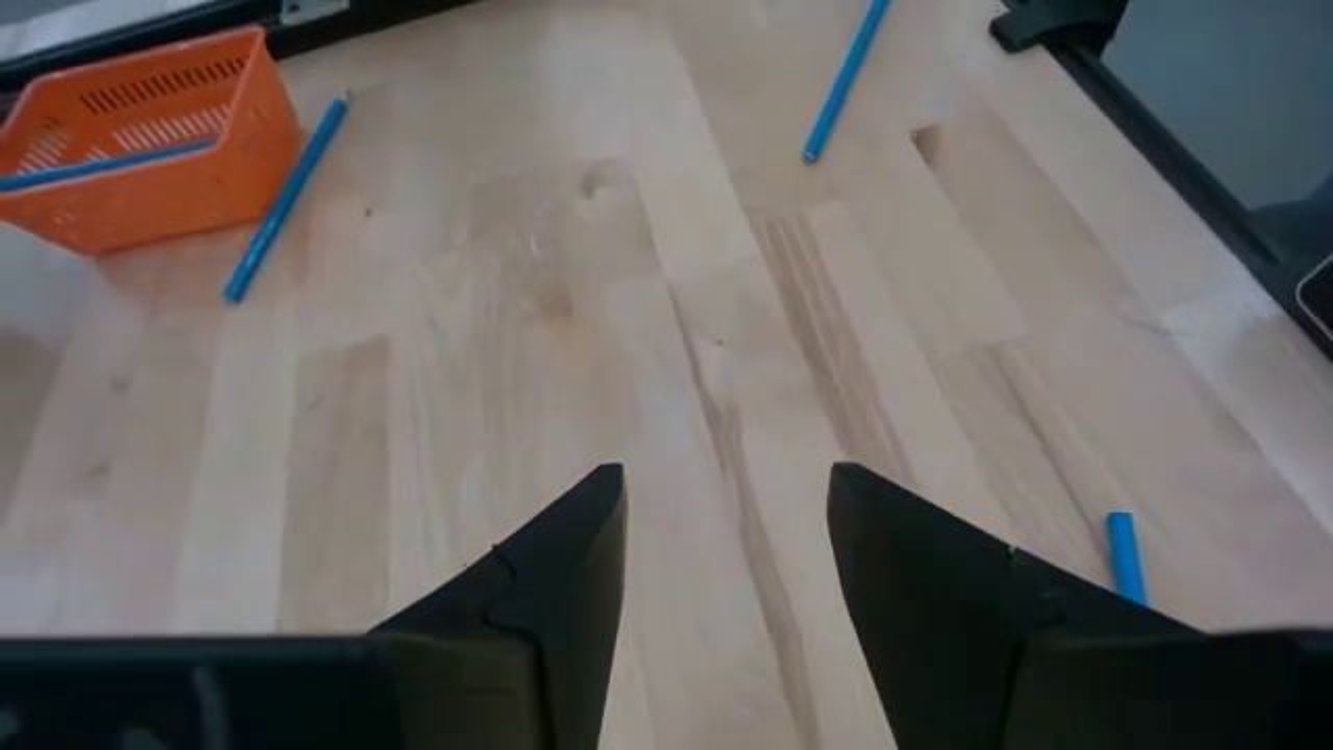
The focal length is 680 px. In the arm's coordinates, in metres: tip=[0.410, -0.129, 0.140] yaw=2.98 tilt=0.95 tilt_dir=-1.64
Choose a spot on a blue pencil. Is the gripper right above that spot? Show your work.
Blue pencil: at (1127, 571)
Spot straight below the gripper: (763, 673)
Offset right in the image: about 0.124 m
Offset up in the image: about 0.025 m
Image right, in the arm's axes = (cos(yaw), sin(yaw)) = (cos(2.98), sin(2.98)) = (-0.987, 0.161)
Image up, in the arm's axes = (-sin(yaw), cos(yaw)) = (-0.161, -0.987)
Move = offset right * image right + offset up * image up = 0.124 * (-0.987, 0.161) + 0.025 * (-0.161, -0.987) = (-0.126, -0.005) m
Target = tip + move = (0.410, -0.129) + (-0.126, -0.005) = (0.284, -0.134) m
Distance to move = sqrt((-0.126)^2 + (-0.005)^2) = 0.126 m
Lined up (within 0.02 m)? 0.126 >= 0.02, so no
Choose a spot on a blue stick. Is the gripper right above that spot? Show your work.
Blue stick: at (271, 228)
Spot straight below the gripper: (763, 673)
Offset right in the image: about -0.263 m
Offset up in the image: about 0.245 m
Image right, in the arm's axes = (cos(yaw), sin(yaw)) = (cos(2.98), sin(2.98)) = (-0.987, 0.161)
Image up, in the arm's axes = (-sin(yaw), cos(yaw)) = (-0.161, -0.987)
Move = offset right * image right + offset up * image up = -0.263 * (-0.987, 0.161) + 0.245 * (-0.161, -0.987) = (0.220, -0.284) m
Target = tip + move = (0.410, -0.129) + (0.220, -0.284) = (0.630, -0.413) m
Distance to move = sqrt(0.220^2 + (-0.284)^2) = 0.359 m
Lined up (within 0.02 m)? 0.359 >= 0.02, so no
